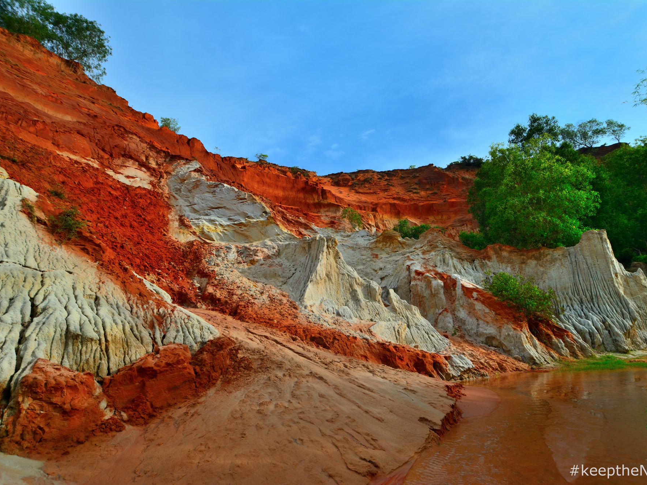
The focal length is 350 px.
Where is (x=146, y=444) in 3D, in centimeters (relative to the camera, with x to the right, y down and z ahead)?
(-264, 301, 524)

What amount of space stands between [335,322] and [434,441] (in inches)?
247

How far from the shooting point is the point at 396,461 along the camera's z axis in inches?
198

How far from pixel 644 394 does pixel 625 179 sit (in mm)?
25814

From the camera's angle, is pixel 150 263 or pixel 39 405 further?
pixel 150 263

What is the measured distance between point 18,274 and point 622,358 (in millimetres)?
19894

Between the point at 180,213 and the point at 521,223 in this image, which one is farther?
the point at 521,223

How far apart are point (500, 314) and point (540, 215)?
8000 mm

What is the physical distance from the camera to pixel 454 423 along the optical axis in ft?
22.5

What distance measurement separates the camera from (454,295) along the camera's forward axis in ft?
55.5

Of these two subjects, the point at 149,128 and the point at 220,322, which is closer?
the point at 220,322

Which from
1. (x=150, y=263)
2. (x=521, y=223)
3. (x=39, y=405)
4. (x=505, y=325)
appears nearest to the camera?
(x=39, y=405)

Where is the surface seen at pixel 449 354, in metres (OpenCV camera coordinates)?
(4.63, 4.11, 12.62)

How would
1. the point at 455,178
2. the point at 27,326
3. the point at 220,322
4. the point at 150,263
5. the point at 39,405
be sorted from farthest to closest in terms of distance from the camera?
the point at 455,178
the point at 150,263
the point at 220,322
the point at 27,326
the point at 39,405

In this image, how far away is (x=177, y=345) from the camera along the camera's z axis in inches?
287

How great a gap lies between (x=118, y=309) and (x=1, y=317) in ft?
5.94

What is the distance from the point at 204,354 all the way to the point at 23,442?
3051 mm

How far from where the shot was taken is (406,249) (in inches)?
886

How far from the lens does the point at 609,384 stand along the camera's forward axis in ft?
29.4

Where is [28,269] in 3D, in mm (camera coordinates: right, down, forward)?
(-5853, 529, 7023)

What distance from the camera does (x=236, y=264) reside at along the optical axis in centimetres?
1429

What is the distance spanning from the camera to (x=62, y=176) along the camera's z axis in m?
12.3

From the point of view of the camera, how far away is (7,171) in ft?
33.2
